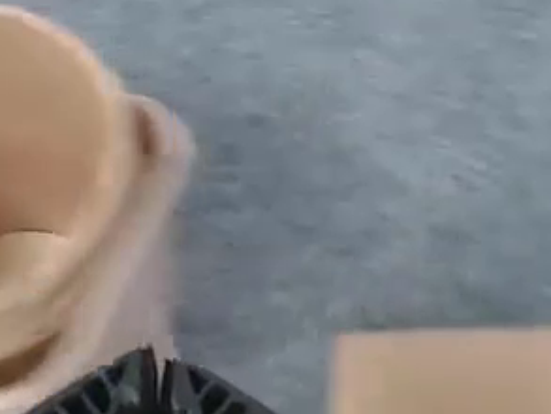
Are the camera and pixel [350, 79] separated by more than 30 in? no
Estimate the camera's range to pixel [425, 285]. roughly 34.5 cm
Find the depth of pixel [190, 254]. roughly 34.6 cm
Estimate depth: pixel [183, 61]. roughly 39.5 cm
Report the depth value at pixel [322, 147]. roughly 37.5 cm
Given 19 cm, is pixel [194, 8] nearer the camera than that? no
